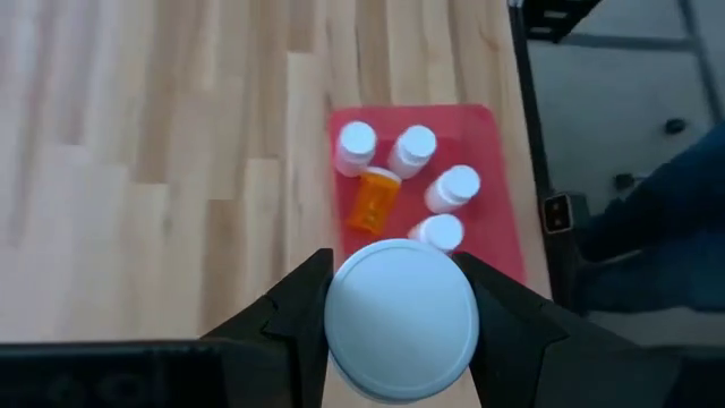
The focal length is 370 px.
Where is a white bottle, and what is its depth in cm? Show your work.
Position in the image: (414, 147)
Opposite edges: (398, 138), (425, 163)
Span in pixels = sqrt((425 - 398)^2 + (163 - 138)^2) = 37 px
Real span ≈ 4.0 cm
Distance = focal length * real span / span in pixels = 370 * 4.0 / 37 = 40.0 cm
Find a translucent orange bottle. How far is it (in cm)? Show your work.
Position in the image: (376, 193)
Opposite edges: (364, 231), (384, 169)
Span in pixels = sqrt((384 - 364)^2 + (231 - 169)^2) = 65 px
Real span ≈ 7.0 cm
Distance = focal length * real span / span in pixels = 370 * 7.0 / 65 = 39.8 cm
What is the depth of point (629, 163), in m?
1.60
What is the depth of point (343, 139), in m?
0.37
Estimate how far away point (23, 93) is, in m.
0.40
